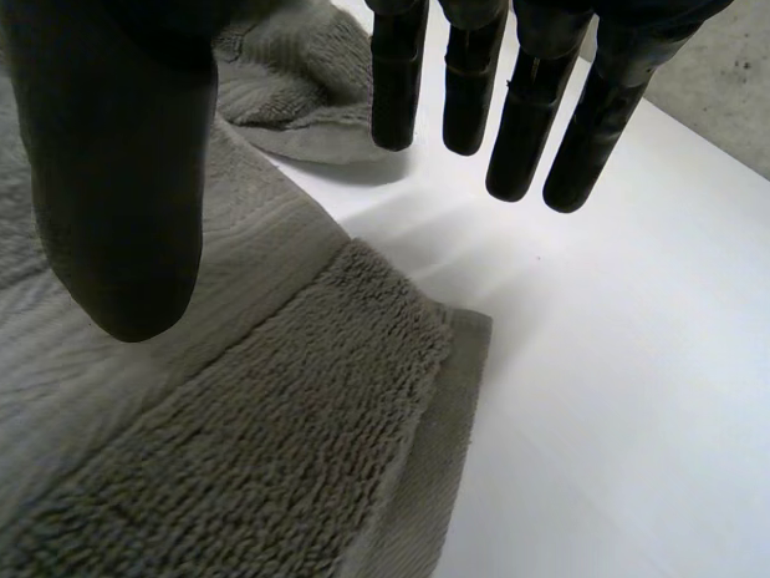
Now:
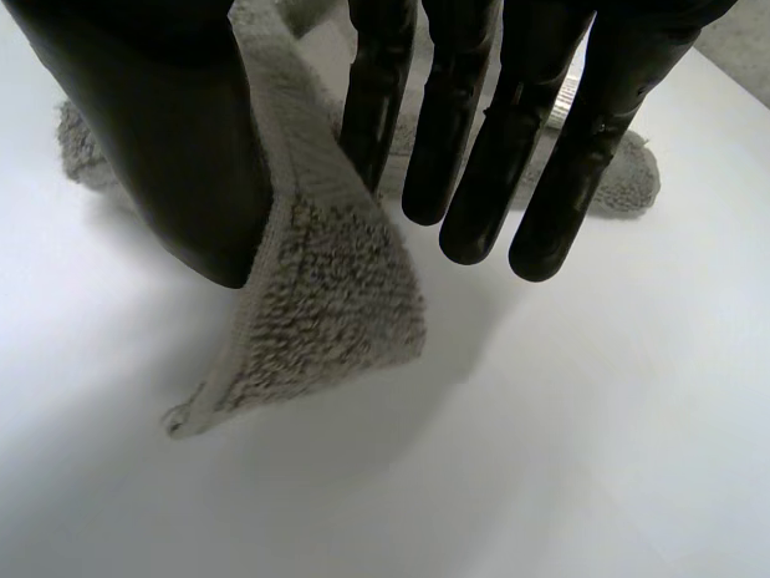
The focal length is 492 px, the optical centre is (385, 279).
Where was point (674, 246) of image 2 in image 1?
[729, 338]
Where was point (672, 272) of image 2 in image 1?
[736, 368]
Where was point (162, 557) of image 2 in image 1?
out of view
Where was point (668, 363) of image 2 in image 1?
[764, 477]
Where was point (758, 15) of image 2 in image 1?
[745, 98]
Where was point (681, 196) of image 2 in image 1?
[719, 281]
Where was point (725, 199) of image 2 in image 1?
[760, 280]
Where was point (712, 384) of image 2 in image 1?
out of view
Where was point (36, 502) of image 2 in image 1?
out of view
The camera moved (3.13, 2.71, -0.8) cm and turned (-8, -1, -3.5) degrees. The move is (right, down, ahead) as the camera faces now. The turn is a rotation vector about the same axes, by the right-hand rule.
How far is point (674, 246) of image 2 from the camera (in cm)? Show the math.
Match in image 1: (729, 338)
Lens distortion: small
With the camera's turn undone = (729, 338) rotated by (8, 1, 3.5) degrees = (736, 291)
Shift in x = 736 − 674 = 62 px
Pixels from centre = 736 − 385 = 351 px
Depth = (focal length × move right − pixels from centre × move ahead) / shift = (492 × 3.13 − 351 × (-0.8)) / 62 = (1539.96 − (-280.8)) / 62 = 1820.76 / 62 = 29.4 cm
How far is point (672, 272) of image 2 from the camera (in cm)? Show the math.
Match in image 1: (736, 368)
Lens distortion: small
With the camera's turn undone = (736, 368) rotated by (8, 1, 3.5) degrees = (739, 320)
Shift in x = 739 − 672 = 67 px
Pixels from centre = 739 − 385 = 354 px
Depth = (focal length × move right − pixels from centre × move ahead) / shift = (492 × 3.13 − 354 × (-0.8)) / 67 = (1539.96 − (-283.2)) / 67 = 1823.16 / 67 = 27.2 cm
